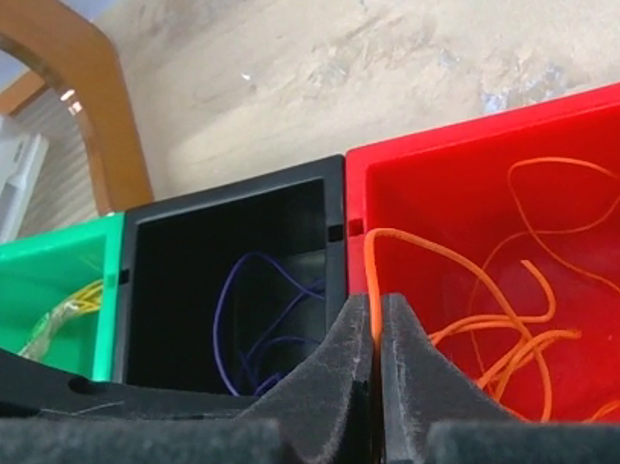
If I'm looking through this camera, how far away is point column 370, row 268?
It's about 0.245 meters away.
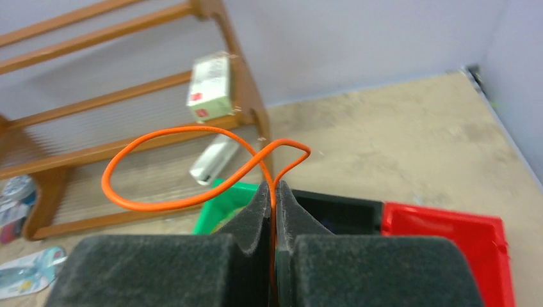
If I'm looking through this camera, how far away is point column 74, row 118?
It's about 0.510 meters away.
